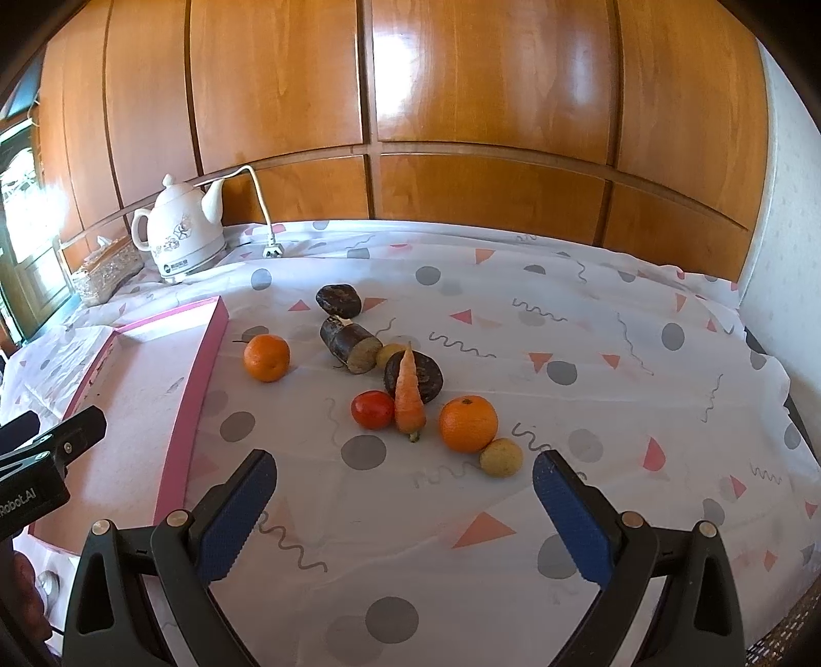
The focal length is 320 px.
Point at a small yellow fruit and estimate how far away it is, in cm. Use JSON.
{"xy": [500, 459], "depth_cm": 17.8}
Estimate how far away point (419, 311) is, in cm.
33.0
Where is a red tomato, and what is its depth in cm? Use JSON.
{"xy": [372, 408], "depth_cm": 20.8}
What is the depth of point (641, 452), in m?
0.19
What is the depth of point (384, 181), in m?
0.44
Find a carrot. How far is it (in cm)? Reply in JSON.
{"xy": [409, 411], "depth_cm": 20.4}
